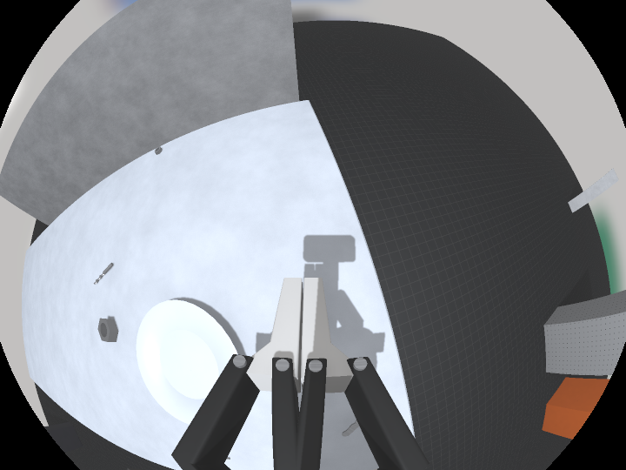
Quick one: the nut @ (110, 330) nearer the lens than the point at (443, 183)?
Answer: yes
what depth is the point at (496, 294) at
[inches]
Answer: Its depth is about 30.0 inches.
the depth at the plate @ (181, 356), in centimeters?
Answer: Around 16.1 centimeters.
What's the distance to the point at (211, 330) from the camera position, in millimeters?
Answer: I'd estimate 165 millimeters.
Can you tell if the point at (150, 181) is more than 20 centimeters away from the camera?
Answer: yes
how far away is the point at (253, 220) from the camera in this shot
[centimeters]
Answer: Roughly 21.6 centimeters.
